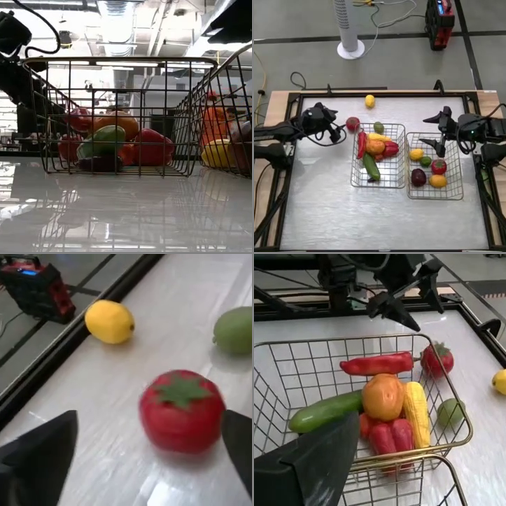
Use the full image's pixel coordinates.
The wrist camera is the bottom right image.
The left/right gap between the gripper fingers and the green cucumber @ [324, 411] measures 15 cm to the left.
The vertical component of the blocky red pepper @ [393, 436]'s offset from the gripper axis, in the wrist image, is 13 cm down.
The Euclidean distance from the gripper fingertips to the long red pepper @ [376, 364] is 27 cm.
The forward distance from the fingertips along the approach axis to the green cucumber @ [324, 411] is 21 cm.
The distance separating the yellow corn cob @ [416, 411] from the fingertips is 25 cm.
